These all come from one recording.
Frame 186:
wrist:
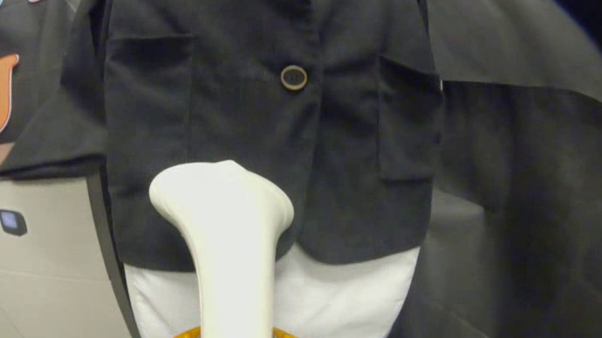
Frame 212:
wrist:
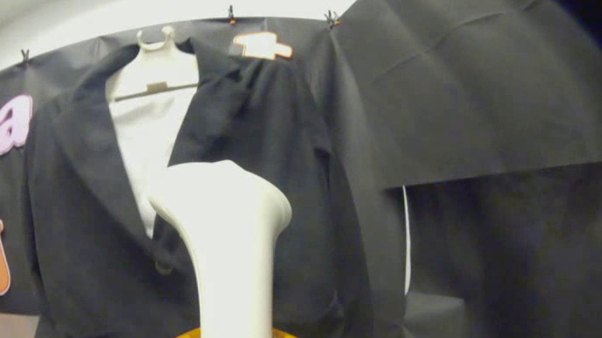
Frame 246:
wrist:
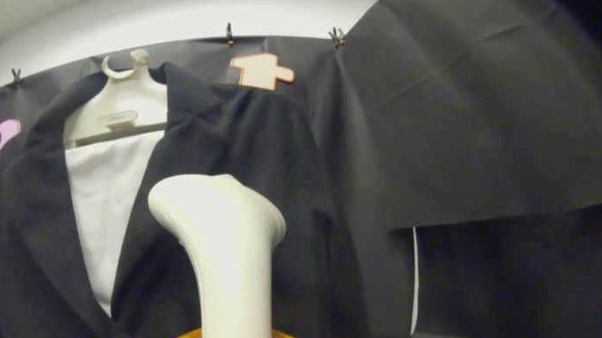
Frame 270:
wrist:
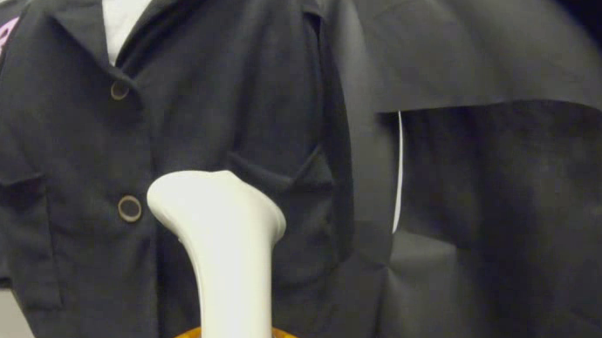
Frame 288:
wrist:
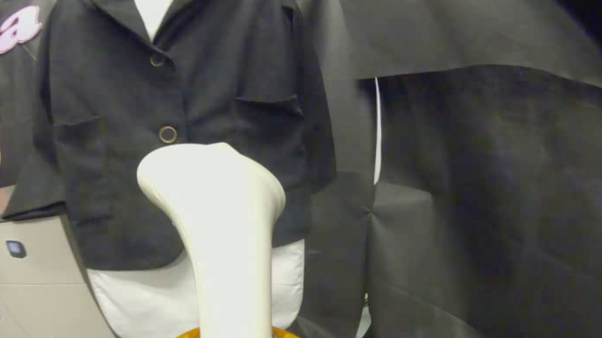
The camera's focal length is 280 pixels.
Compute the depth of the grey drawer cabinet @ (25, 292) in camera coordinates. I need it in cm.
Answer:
28.0 cm
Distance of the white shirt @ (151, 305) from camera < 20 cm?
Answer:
no
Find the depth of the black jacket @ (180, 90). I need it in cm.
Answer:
33.7 cm
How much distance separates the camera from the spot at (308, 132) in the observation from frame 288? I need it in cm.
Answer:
46.8 cm
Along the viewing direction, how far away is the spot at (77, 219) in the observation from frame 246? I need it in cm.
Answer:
18.9 cm
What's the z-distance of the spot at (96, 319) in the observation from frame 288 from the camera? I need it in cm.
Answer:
35.8 cm
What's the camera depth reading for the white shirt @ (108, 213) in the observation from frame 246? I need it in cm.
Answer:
20.0 cm
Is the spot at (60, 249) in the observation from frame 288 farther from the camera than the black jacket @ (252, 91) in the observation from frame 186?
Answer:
yes
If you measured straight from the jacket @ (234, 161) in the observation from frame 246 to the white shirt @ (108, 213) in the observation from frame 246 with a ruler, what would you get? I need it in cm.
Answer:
12.5 cm
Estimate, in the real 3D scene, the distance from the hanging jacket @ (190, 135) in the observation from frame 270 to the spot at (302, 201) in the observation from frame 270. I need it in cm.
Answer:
11.7 cm
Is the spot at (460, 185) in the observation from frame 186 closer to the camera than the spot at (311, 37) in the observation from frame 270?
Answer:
no
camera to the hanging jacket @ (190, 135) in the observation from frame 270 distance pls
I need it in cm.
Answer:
22.4 cm
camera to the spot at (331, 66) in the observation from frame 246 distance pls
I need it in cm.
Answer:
91.9 cm
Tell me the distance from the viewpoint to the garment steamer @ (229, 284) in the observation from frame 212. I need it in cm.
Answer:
10.5 cm
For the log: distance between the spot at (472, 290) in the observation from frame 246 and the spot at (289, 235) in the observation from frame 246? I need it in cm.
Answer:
61.5 cm
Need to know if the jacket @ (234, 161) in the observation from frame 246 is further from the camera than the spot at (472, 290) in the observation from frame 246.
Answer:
no
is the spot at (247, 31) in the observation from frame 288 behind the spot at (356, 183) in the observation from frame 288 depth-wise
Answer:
no
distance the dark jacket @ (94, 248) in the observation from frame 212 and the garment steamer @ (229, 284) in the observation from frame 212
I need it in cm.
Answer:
21.0 cm
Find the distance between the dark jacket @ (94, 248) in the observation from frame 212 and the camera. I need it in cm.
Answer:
21.5 cm
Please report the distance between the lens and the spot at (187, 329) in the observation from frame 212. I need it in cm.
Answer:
21.9 cm
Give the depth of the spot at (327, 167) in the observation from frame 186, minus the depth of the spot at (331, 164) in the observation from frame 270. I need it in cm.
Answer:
-5.5 cm
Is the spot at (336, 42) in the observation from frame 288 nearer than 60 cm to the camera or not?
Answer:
no
